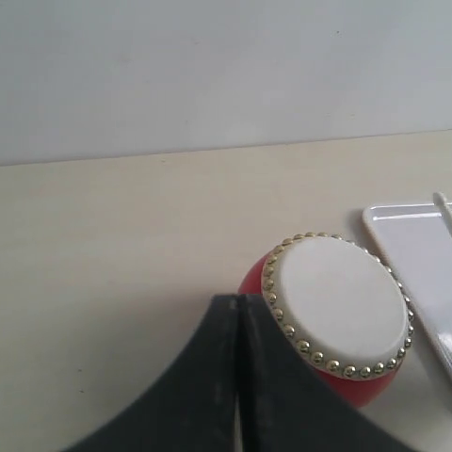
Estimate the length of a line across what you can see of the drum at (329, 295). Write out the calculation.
Actual span ≈ 12.3 cm
Opposite edges: (281, 244), (398, 368)
Span in pixels = √((398 - 281)² + (368 - 244)²) = 170 px
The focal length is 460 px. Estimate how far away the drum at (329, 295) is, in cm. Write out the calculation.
Distance from the camera = focal length × actual span / span in pixels = 460 × 12.3 / 170 = 33.3 cm
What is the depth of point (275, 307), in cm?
33.5
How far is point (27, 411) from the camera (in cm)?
33.9
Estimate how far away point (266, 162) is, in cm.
60.7
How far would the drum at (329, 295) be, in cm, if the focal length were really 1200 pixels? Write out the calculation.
Distance from the camera = focal length × actual span / span in pixels = 1200 × 12.3 / 170 = 86.8 cm
